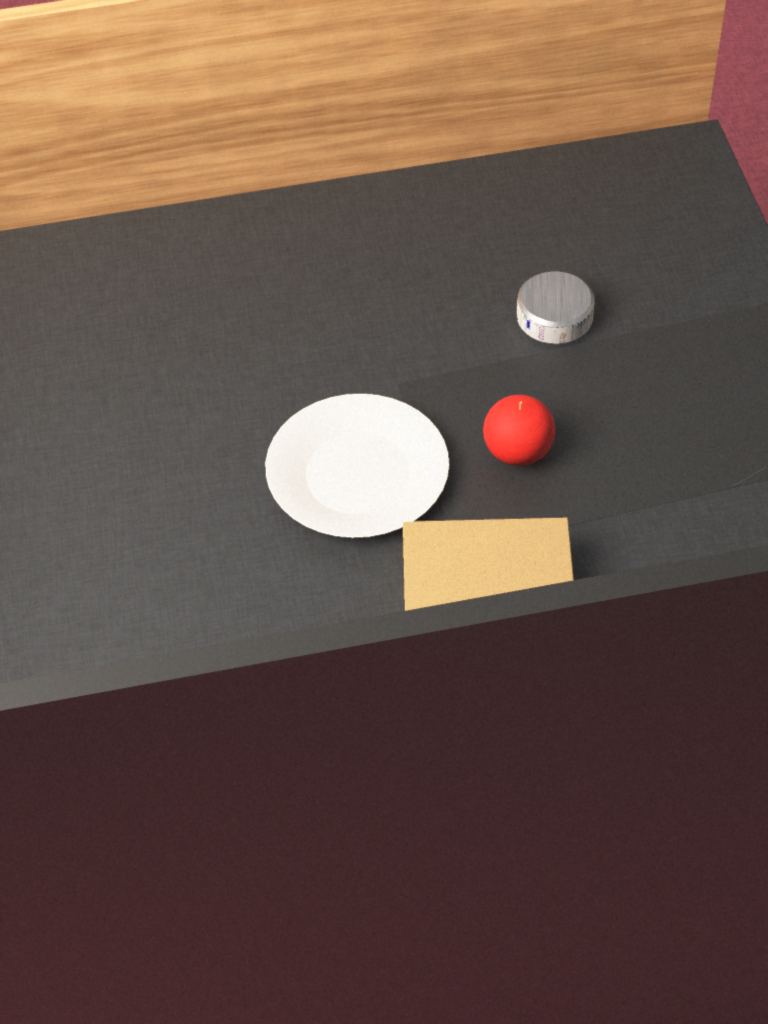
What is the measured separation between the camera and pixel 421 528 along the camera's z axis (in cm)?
178.1

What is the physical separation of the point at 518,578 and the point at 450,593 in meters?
0.068

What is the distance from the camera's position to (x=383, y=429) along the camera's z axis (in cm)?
191.6

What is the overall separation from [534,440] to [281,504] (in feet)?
0.877

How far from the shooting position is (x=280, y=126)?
2.156 m

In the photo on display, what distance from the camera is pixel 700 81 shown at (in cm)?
223.2

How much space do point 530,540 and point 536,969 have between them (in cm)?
40.9

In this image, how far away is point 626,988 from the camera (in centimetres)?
173.1

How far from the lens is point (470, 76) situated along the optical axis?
215.4 cm

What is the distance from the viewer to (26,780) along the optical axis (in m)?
1.212

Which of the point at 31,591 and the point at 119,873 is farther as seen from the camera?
the point at 31,591

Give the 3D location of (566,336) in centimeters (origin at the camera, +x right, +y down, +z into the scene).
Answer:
(20.1, -19.3, 198.1)

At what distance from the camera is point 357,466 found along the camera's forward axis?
1891 mm

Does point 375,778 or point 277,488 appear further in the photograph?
point 277,488

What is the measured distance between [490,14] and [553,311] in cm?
37.9

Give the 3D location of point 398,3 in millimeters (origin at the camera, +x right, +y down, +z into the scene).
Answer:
(17, -579, 2049)
